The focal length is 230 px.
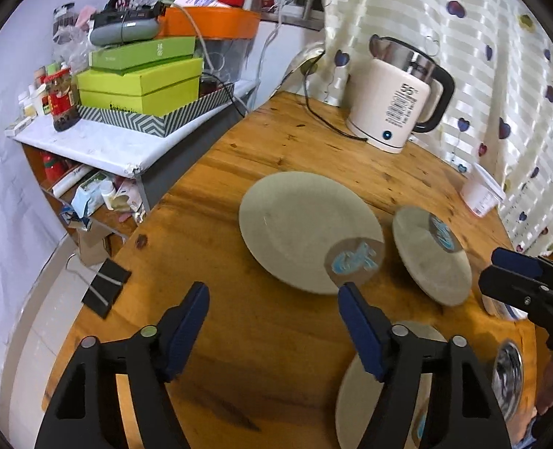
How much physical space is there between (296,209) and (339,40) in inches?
19.20

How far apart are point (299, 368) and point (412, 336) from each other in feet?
0.36

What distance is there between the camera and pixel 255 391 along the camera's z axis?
128 mm

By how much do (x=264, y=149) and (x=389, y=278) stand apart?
239 millimetres

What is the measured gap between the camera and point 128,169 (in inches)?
9.68

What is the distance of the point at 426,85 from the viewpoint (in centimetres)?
30.9

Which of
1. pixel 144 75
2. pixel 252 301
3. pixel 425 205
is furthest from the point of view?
pixel 425 205

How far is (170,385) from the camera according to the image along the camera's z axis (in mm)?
117

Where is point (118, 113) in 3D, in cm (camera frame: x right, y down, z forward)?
(-27.0, -19.3, 28.0)

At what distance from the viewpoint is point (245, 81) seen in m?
0.55

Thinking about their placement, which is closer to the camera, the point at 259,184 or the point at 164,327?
the point at 164,327

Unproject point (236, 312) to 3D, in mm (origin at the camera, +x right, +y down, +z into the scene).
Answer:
(-31, 69, 165)

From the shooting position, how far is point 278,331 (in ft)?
0.53

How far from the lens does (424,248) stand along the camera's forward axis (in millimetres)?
244

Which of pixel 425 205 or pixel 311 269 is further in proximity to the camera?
pixel 425 205

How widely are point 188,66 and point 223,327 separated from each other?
400 mm

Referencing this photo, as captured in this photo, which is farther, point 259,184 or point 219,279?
point 259,184

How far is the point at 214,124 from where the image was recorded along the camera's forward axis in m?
0.43

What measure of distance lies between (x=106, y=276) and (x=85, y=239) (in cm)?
83.4

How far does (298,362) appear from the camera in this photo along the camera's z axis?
148 mm

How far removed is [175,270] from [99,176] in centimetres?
55.9

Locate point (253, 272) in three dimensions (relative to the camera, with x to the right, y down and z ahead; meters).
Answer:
(-0.020, 0.042, 0.191)

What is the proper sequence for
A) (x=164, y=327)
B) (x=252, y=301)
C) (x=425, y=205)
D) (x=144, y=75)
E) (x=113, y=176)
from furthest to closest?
(x=113, y=176) → (x=425, y=205) → (x=144, y=75) → (x=252, y=301) → (x=164, y=327)
